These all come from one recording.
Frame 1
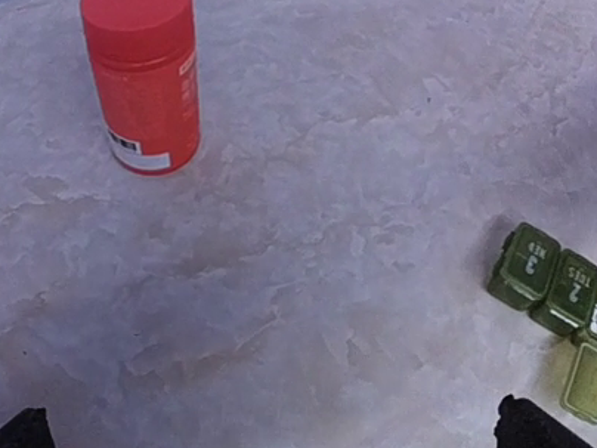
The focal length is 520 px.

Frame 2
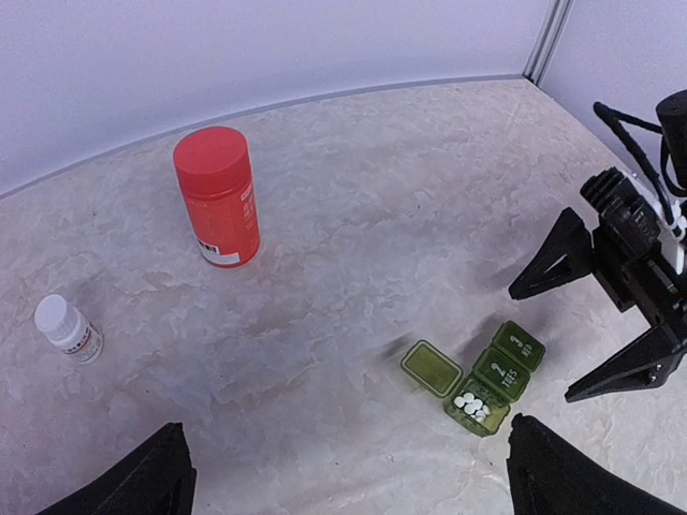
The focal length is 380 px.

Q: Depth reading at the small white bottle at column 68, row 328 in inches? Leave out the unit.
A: 8.2
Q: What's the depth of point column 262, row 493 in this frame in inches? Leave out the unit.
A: 8.2
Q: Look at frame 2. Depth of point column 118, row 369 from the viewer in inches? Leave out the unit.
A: 9.6
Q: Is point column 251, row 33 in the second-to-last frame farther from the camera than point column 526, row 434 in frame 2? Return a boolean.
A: true
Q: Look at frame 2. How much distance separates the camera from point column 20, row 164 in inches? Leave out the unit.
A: 13.8
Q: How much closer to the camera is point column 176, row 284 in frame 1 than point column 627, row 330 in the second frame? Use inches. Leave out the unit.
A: 1.8
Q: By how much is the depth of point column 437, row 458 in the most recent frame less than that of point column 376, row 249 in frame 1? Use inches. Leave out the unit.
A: 1.9
